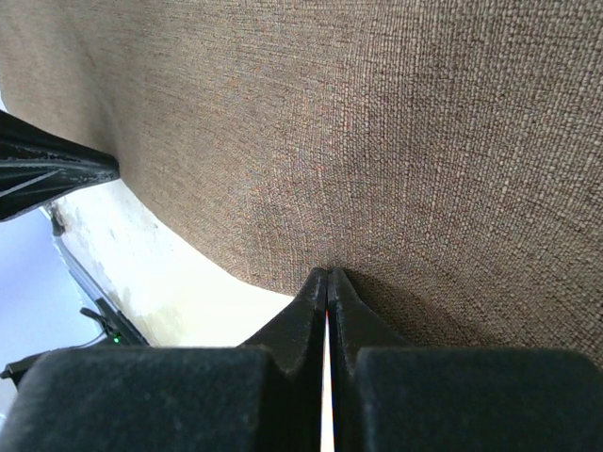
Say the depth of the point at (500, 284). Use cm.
About 9.3 cm.
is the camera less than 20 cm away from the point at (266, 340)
Yes.
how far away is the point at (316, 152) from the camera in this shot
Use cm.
About 12.4 cm.
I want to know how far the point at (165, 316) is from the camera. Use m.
About 0.386 m.
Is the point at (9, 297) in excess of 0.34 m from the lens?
Yes.
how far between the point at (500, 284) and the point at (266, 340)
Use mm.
About 56 mm.
